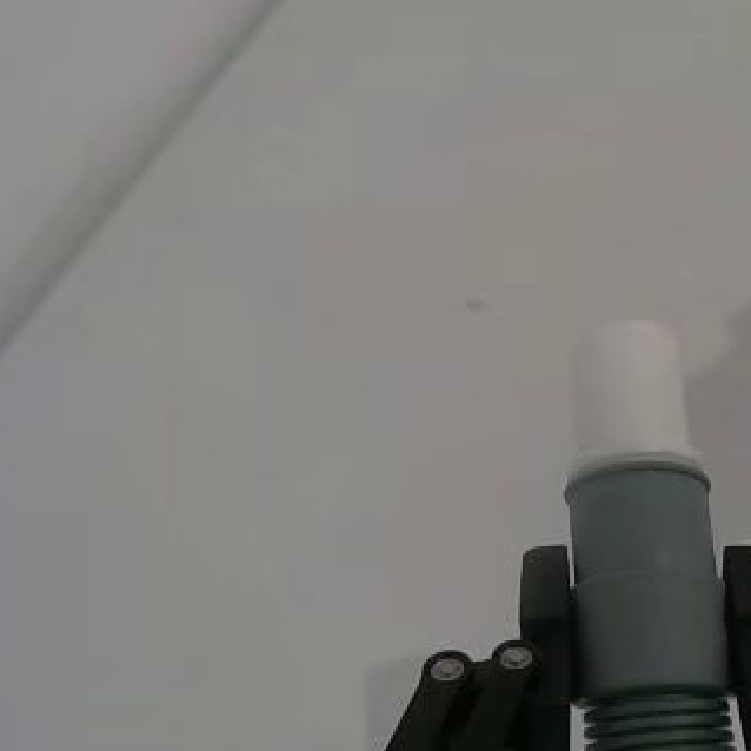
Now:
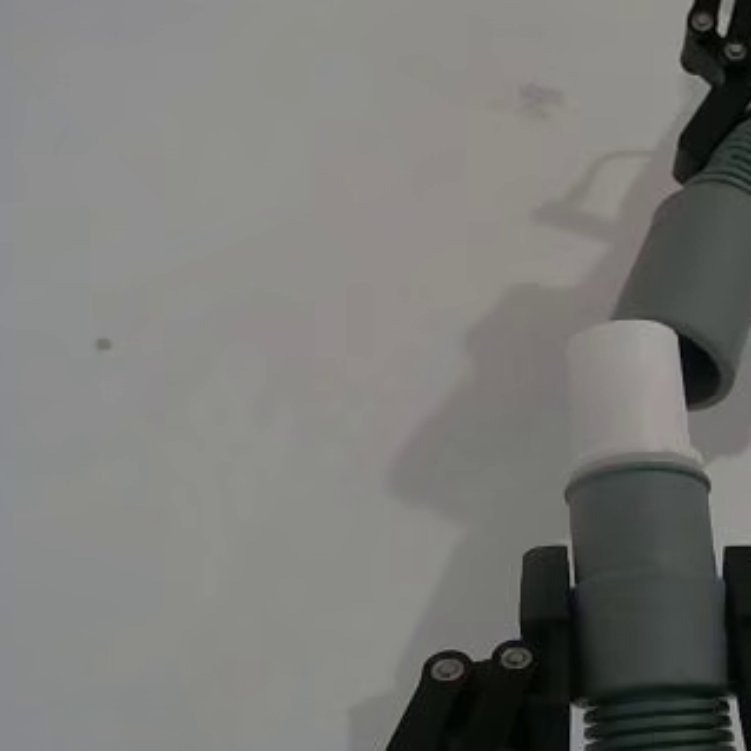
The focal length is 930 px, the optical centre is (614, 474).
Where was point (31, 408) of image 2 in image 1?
[460, 380]
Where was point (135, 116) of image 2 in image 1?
[571, 115]
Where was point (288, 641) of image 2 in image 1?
hidden
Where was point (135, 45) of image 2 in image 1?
[577, 48]
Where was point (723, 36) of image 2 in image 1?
moved
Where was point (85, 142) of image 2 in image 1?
[527, 136]
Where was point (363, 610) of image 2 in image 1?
hidden
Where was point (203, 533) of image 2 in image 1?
hidden
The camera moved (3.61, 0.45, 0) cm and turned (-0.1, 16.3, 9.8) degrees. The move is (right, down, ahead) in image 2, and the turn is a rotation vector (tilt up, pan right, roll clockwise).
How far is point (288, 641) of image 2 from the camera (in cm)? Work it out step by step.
Match in image 1: hidden, so can't triangulate
Depth by eye ≈ 23.8 cm
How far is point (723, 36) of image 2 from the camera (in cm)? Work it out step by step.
Match in image 1: it moved, so can't triangulate
Depth by eye ≈ 20.2 cm
